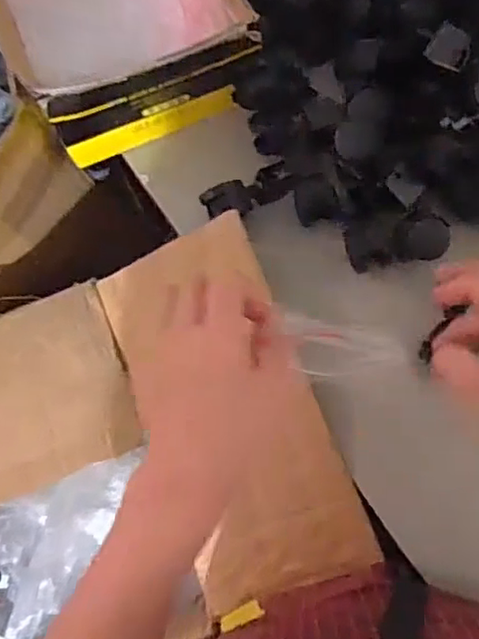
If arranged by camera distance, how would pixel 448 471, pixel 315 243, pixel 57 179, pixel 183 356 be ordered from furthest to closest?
pixel 57 179 → pixel 315 243 → pixel 448 471 → pixel 183 356

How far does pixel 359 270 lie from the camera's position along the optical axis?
0.554 m

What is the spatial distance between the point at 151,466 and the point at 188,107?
373mm

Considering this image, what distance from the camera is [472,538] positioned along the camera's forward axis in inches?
19.17

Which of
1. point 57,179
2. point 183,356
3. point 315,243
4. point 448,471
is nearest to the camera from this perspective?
point 183,356

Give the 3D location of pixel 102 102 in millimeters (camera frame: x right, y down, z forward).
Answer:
(-120, -192, 552)

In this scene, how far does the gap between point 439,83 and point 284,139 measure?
0.520ft

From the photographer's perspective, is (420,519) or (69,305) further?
(69,305)

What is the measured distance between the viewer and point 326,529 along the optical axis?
52.3 centimetres

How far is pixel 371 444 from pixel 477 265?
184mm

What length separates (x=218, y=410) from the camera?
1.237 feet

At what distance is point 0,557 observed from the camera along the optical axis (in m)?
0.588

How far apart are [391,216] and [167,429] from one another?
0.292 m

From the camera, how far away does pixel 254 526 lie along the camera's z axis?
1.736 ft

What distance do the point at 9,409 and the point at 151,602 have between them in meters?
0.314

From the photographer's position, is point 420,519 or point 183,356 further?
point 420,519

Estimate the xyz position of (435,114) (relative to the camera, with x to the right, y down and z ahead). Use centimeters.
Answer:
(17.1, -17.8, 51.6)

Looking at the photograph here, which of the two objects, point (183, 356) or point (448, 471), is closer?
point (183, 356)

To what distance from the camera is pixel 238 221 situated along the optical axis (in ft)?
1.797

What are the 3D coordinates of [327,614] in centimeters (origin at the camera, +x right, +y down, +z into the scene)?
(5.9, 19.5, 41.8)

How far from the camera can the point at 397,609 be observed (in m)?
0.393

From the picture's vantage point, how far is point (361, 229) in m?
0.550

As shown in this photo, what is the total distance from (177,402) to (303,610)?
188 millimetres
